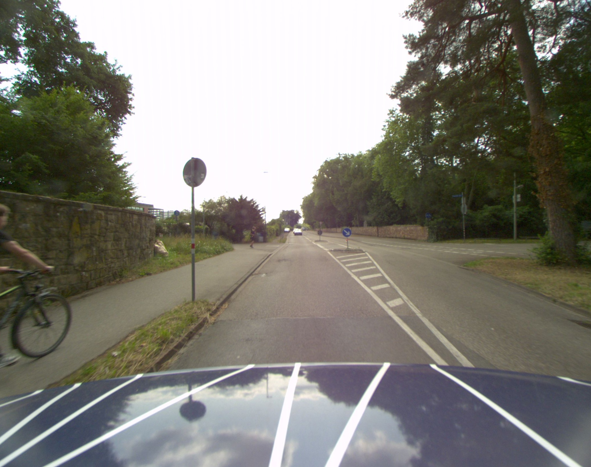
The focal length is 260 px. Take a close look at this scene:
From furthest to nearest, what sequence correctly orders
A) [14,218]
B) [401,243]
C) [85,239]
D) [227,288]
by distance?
[401,243], [227,288], [85,239], [14,218]

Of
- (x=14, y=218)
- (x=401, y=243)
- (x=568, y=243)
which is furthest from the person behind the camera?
(x=401, y=243)

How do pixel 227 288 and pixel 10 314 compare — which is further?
pixel 227 288

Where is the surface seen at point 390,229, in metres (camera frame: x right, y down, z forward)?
(12.95, -0.61, 35.83)

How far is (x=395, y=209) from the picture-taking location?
3785 cm

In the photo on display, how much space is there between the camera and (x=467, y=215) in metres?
24.0

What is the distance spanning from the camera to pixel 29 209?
4.64 m

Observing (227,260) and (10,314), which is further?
(227,260)

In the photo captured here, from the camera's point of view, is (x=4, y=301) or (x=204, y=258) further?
(x=204, y=258)

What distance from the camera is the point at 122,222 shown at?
7.59m

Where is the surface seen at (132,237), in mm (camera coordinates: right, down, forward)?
(-5077, 136, 8261)

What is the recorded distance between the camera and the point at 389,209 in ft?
125

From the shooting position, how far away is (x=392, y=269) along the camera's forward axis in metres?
10.7

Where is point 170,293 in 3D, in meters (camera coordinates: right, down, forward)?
(-3.12, 1.49, 6.61)

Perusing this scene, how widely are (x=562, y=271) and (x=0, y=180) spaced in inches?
856

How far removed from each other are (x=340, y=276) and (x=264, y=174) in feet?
78.6

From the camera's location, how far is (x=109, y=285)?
6.94m

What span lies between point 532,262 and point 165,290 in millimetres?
15187

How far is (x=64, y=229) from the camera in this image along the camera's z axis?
17.6 feet

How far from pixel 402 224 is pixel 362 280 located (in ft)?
110

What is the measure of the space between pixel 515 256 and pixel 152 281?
710 inches

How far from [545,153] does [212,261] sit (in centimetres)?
1469

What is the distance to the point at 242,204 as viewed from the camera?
86.4 ft
